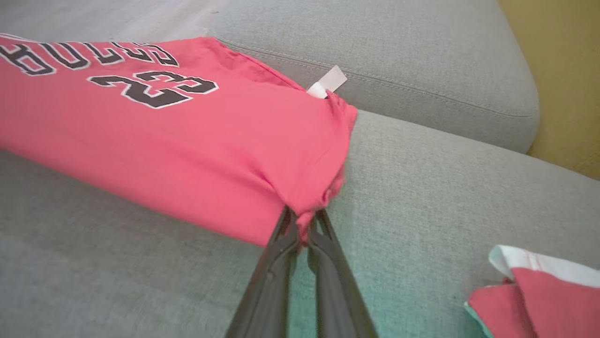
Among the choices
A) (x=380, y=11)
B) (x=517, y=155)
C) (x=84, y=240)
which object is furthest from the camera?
(x=380, y=11)

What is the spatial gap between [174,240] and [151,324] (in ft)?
0.139

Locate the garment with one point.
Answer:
(178,145)

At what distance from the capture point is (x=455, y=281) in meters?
0.136

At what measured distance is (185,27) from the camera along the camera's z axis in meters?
0.960

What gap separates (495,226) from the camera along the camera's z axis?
16.3 centimetres

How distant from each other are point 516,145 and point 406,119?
0.559ft

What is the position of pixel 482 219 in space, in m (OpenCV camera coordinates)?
(0.132, 0.024, 0.165)

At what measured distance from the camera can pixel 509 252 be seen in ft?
0.382

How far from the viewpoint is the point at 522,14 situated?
46.5 centimetres

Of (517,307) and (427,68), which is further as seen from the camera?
(427,68)

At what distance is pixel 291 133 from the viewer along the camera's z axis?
0.151m

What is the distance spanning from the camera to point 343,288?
63 mm

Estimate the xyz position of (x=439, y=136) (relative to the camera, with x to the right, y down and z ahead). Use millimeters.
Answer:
(140, -52, 232)

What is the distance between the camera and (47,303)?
4.28 inches

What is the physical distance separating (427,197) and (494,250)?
0.055m

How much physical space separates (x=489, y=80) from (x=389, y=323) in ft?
1.204

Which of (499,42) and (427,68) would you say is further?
(499,42)
